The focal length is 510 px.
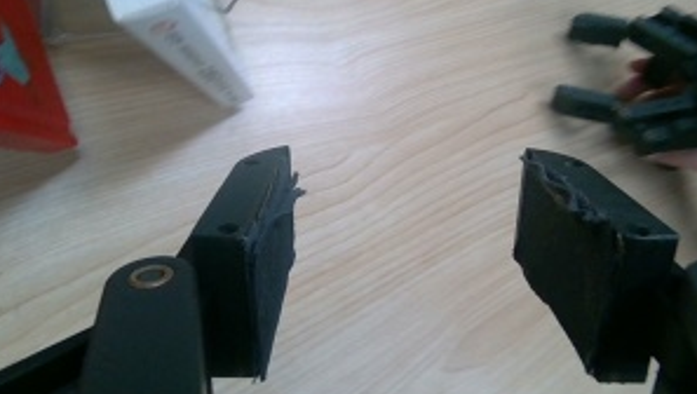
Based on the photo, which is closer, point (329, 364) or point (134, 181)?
point (134, 181)

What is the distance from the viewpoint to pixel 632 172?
407 millimetres

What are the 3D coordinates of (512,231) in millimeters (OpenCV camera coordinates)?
(106, 22, 328)

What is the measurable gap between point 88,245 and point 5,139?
0.195 feet

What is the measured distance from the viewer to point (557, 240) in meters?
0.089

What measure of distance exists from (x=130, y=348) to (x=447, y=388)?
0.254m

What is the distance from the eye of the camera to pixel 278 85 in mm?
260

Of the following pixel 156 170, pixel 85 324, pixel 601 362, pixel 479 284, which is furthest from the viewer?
pixel 479 284

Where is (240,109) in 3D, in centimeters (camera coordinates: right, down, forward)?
(-5.3, -4.3, 24.8)

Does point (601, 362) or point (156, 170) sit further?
point (156, 170)

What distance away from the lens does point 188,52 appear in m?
0.150

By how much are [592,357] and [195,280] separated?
0.201 ft

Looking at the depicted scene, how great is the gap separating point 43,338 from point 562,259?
0.191m

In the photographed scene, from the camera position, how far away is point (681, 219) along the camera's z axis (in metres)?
0.432

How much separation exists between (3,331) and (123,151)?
0.265 feet

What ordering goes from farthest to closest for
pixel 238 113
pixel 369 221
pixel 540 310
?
pixel 540 310, pixel 369 221, pixel 238 113

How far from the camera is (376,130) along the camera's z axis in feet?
0.940

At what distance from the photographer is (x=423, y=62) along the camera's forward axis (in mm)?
312

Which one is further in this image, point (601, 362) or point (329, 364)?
point (329, 364)

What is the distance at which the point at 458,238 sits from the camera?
0.998ft

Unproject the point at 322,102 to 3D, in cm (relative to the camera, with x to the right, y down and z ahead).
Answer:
(-1.4, -5.1, 27.2)

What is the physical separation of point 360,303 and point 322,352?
0.031 meters

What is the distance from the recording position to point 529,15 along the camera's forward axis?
1.220 feet
